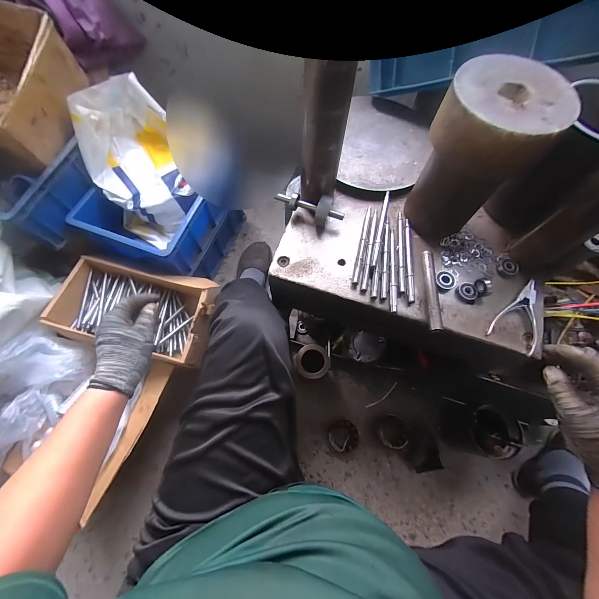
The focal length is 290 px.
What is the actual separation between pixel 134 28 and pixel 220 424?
1205 millimetres

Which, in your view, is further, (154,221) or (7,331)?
(154,221)

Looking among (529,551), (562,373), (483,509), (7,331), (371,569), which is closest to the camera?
(371,569)

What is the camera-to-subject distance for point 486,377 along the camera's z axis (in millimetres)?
618

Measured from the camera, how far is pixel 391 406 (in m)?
0.798

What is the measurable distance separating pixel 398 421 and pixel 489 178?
62.7 centimetres

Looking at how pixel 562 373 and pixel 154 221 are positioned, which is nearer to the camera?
pixel 562 373

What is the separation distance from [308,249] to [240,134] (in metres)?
0.924

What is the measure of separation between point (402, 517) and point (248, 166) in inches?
53.02

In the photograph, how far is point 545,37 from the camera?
46.6 centimetres

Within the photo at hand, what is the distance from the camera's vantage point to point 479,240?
1.718ft

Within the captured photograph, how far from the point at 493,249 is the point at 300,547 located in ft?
1.784

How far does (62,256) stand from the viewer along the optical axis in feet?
2.611

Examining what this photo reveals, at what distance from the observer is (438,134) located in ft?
1.271

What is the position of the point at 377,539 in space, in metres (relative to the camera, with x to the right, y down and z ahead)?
(0.088, 0.271, 0.323)

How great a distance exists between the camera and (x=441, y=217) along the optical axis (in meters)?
0.476

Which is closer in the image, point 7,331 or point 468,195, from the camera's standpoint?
point 468,195

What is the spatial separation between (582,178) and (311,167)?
0.383 metres

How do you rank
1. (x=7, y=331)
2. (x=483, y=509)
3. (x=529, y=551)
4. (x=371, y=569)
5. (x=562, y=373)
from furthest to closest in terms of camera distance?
(x=483, y=509)
(x=7, y=331)
(x=529, y=551)
(x=562, y=373)
(x=371, y=569)

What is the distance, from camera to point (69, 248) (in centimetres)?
79.7

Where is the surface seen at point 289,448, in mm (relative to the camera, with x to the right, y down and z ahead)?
(-16, 253, 487)

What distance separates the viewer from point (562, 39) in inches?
18.05

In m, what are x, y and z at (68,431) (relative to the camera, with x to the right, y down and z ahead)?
(-0.278, 0.159, 0.344)
